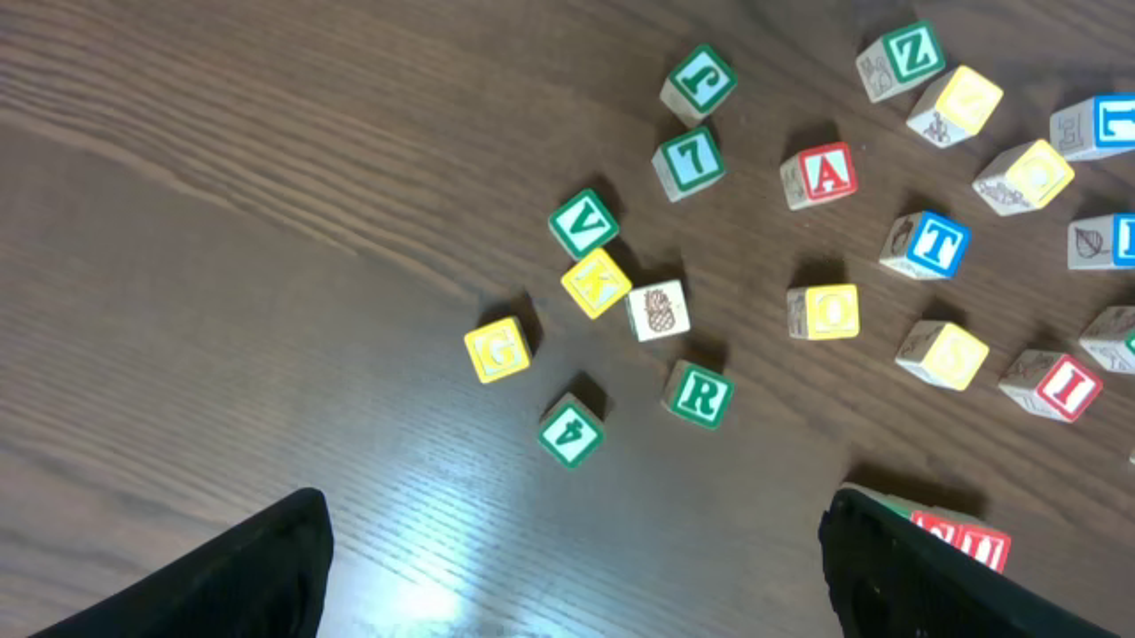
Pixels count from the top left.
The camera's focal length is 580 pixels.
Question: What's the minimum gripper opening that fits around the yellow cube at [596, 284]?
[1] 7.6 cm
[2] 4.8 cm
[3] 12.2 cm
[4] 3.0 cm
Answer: 4

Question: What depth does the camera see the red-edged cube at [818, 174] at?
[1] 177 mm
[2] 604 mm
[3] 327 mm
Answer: 3

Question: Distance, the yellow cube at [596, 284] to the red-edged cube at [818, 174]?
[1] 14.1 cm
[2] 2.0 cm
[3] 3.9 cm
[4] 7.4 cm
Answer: 1

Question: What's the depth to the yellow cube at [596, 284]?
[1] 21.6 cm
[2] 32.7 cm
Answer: 2

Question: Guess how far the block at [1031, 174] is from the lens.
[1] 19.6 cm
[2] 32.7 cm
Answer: 2

